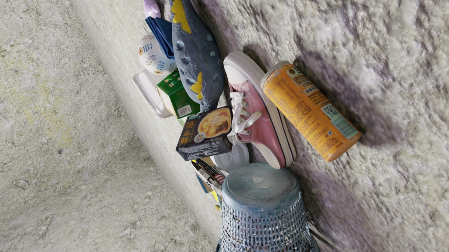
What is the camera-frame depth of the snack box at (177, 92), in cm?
84.6
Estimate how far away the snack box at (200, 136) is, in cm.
69.4
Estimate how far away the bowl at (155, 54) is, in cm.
81.0
